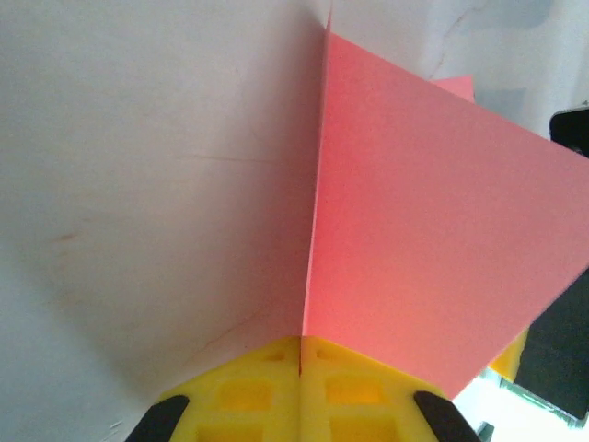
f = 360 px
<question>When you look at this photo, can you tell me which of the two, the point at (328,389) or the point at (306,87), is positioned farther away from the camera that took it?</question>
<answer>the point at (306,87)</answer>
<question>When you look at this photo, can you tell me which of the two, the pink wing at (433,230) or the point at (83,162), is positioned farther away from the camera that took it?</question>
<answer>the pink wing at (433,230)</answer>
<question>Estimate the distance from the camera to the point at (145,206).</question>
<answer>0.073 m</answer>
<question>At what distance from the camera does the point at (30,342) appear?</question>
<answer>0.064 m</answer>
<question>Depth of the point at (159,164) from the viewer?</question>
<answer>0.073 m</answer>
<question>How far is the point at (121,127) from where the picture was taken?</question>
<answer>0.066 m</answer>
